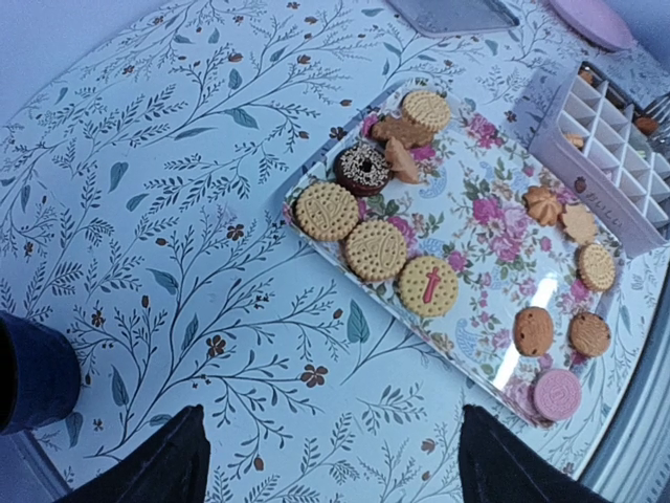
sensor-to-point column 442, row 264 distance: 10.6 inches
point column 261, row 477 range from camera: 8.7 inches
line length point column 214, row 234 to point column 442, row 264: 7.2 inches
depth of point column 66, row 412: 8.3 inches
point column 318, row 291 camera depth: 10.6 inches
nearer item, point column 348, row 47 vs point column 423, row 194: Point column 423, row 194
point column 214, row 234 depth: 10.9 inches
